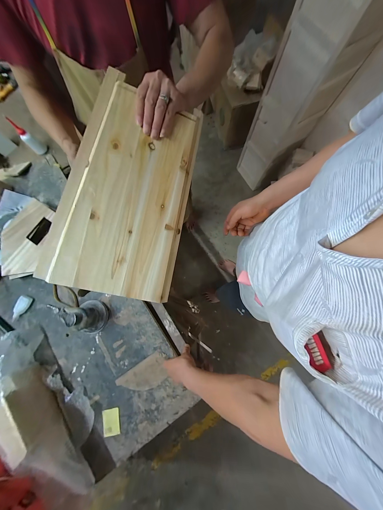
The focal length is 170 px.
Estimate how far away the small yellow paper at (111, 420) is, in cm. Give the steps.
Opposite edges: (110, 408), (112, 436)
Real span ≈ 9.4 cm
Span in the image = √((112 − 110)² + (436 − 408)²) = 28 px
Depth = focal length × real span ÷ span in the image = 170 × 9.4 ÷ 28 = 57.1 cm
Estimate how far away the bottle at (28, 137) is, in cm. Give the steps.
Opposite edges: (5, 118), (48, 150)
Real span ≈ 26.9 cm
Span in the image = √((48 − 5)² + (150 − 118)²) = 54 px
Depth = focal length × real span ÷ span in the image = 170 × 26.9 ÷ 54 = 84.7 cm
